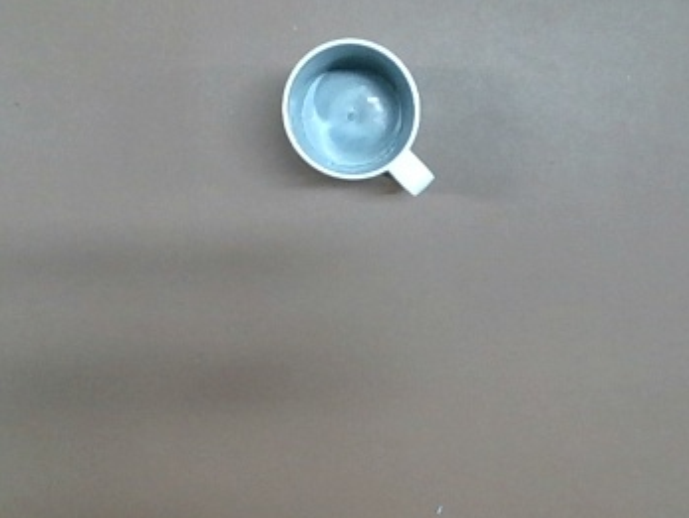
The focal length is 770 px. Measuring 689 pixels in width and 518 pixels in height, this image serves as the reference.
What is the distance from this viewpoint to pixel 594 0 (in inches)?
21.09

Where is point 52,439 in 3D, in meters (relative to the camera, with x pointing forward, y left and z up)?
(0.592, 0.226, -0.140)

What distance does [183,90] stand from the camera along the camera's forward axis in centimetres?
55.1

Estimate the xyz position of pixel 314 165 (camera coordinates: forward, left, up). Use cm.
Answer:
(51.7, 2.0, 6.2)

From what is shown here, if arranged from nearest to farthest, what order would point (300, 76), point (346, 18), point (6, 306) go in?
point (300, 76), point (346, 18), point (6, 306)

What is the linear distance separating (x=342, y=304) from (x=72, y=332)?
8.06 inches

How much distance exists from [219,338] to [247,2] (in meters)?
0.242

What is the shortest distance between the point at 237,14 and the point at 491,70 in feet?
0.598

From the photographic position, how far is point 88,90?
0.552 m

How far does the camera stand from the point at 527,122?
0.549 m

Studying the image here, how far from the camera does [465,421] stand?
22.96 inches

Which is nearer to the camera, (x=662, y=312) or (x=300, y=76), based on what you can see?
(x=300, y=76)

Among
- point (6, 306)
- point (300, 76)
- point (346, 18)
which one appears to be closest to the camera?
point (300, 76)

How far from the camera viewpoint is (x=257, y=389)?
0.583m

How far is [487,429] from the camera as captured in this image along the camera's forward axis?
1.914 feet

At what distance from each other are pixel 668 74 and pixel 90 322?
45.7cm

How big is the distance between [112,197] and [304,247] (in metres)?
0.145

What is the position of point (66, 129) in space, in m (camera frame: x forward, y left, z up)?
(0.556, 0.200, 0.093)

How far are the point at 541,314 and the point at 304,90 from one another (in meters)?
0.237

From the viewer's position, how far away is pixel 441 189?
21.96 inches

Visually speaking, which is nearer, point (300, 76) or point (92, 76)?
point (300, 76)

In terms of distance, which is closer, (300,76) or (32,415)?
(300,76)

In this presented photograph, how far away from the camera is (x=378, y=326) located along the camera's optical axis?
22.58 inches
